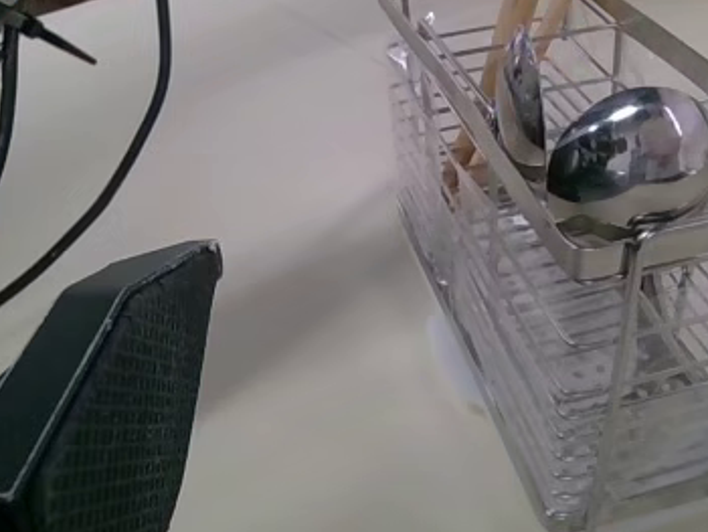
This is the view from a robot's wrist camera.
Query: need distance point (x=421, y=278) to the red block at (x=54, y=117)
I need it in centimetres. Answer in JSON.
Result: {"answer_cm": null}
Query: Please tell me the depth of the metal spoon at (x=634, y=156) as seen from the camera. I need it in centimetres. Answer in JSON.
Result: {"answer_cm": 17.8}
